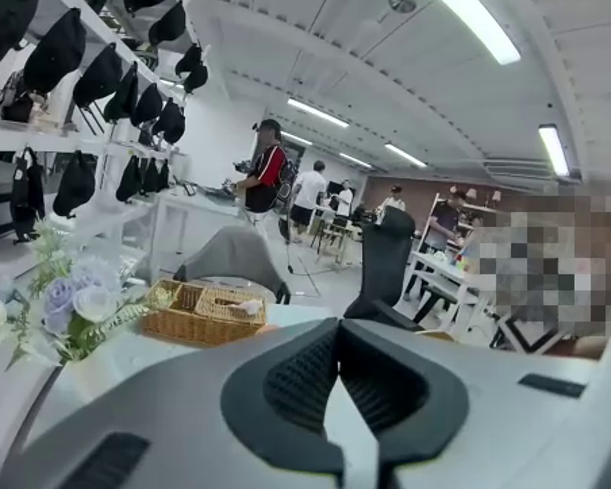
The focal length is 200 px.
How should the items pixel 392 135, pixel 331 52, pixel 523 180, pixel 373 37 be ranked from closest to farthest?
pixel 373 37, pixel 331 52, pixel 523 180, pixel 392 135

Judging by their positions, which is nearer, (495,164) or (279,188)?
(279,188)

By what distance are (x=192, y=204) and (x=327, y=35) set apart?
7.904ft

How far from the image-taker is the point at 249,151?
5233mm

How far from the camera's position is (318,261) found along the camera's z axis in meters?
3.46

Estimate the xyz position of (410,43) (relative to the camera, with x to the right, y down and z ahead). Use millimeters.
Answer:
(1025, -2080, 1344)

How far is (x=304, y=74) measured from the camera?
277.0 centimetres

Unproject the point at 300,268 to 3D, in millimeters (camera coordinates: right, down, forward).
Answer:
(-71, 343, 2977)

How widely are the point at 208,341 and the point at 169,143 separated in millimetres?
1618

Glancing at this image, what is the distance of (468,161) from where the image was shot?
10.146ft

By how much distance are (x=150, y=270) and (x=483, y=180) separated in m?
5.87

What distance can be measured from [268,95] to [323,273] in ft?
13.73

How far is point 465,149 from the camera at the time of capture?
2.78 m

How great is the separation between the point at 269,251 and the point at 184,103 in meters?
1.45

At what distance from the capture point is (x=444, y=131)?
2580 millimetres

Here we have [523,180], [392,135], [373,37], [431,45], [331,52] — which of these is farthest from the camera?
[392,135]

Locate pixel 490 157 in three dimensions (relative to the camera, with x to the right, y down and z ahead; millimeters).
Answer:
(3654, -1679, 2853)

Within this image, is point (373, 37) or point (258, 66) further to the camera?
point (258, 66)

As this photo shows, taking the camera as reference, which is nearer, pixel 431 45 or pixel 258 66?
pixel 431 45

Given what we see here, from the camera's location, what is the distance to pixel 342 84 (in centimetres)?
268.6

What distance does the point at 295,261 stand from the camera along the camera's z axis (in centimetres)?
315.0

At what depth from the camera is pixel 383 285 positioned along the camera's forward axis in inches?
49.21

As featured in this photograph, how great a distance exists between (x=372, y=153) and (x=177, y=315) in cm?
528.4
